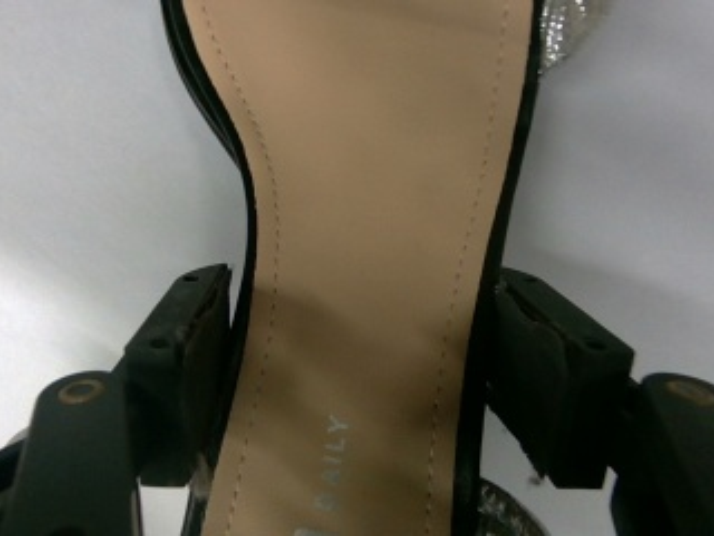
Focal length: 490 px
I'm trying to figure out how much farther back the spot at column 697, row 99 is than the spot at column 393, row 150. Any idea? A rough figure will do. Reply in plain English.
By about 0.03 m.
what is distance of the spot at column 404, row 68 to the camera
A rough figure will do. Reply in plain English.
0.10 m, roughly.
What's the distance from my viewpoint to the spot at column 587, row 309? A rough figure will do. Reply in plain English.
Approximately 0.13 m.
Which object lies further away from the lens, the spot at column 329, row 166 or the spot at column 27, row 320? Reply in plain English.
The spot at column 27, row 320 is further away.
In the actual world, the spot at column 699, row 83 is how far from the spot at column 393, row 150? A rough figure will do. Reply in plain English.
0.08 m or so.
